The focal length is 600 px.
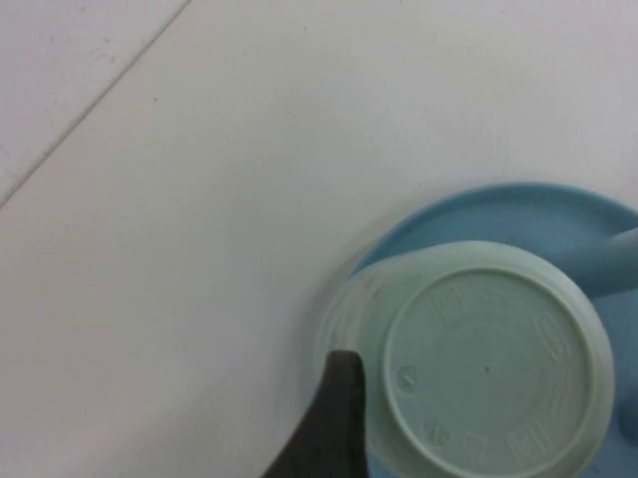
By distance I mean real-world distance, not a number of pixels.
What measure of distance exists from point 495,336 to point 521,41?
0.258 m

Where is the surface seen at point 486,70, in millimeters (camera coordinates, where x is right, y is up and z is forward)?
(94, 97, 333)

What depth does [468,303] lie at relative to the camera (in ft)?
0.425

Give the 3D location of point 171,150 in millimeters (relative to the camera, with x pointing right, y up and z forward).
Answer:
(-78, 52, 327)

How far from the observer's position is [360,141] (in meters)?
0.326

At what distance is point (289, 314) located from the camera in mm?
306

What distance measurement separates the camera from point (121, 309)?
1.008 feet

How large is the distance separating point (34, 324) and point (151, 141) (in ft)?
0.366

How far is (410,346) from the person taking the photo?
0.421 feet

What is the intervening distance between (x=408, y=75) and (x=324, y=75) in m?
0.046

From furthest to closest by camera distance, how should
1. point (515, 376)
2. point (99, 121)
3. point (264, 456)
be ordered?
point (99, 121) → point (264, 456) → point (515, 376)

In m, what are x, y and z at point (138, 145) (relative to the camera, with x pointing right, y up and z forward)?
(-0.096, 0.055, 0.328)

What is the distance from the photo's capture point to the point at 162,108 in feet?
1.090

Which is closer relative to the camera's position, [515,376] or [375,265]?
[515,376]

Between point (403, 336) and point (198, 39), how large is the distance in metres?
0.266

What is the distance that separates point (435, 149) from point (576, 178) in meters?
0.074

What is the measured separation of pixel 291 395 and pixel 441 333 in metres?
0.183

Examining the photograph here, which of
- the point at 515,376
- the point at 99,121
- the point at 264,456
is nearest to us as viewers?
the point at 515,376

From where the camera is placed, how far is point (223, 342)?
0.303 metres

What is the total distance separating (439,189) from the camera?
0.319 metres

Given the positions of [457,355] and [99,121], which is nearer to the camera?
[457,355]

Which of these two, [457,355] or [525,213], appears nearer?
[457,355]

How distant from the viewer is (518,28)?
0.337m
